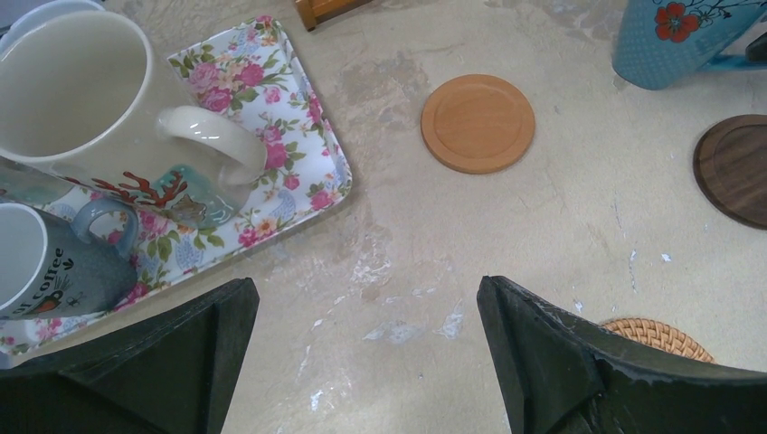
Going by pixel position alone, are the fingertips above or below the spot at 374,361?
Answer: above
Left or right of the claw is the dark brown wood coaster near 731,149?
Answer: right
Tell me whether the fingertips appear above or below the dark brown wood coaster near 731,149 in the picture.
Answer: below
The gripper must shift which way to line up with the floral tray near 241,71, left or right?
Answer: left
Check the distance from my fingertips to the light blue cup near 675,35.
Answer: 0.263 metres
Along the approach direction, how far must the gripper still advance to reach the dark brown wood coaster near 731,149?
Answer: 0.147 metres
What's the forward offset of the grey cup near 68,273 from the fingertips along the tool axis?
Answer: 0.055 metres
